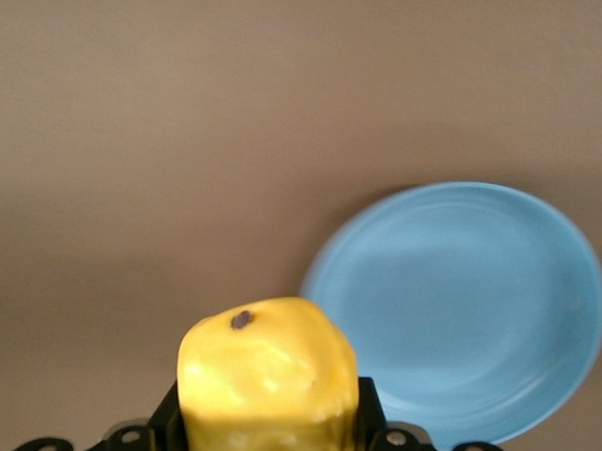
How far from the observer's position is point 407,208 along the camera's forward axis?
27.1 centimetres

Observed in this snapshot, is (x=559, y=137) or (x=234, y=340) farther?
(x=559, y=137)

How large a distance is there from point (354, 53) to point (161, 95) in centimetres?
12.1

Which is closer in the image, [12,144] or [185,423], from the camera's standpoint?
[185,423]

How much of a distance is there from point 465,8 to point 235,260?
209mm

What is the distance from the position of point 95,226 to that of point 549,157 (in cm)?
29.8

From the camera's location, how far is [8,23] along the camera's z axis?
0.263 metres

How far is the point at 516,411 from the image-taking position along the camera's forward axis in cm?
29.4

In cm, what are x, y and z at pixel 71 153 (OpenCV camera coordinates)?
(-14.8, -4.6, 27.9)

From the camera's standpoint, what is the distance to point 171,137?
274 millimetres

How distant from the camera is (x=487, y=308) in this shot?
289 millimetres

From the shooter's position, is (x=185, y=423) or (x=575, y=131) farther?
(x=575, y=131)

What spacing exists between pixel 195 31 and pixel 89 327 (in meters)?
0.216

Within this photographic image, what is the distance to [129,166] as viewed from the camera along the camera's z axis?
280 mm

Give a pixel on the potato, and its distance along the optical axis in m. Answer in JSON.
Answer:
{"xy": [267, 399], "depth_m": 0.116}

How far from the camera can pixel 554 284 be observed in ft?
0.911

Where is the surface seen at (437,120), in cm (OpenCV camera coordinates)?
(8.4, -6.5, 26.5)

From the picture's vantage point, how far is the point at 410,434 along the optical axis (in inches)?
4.38
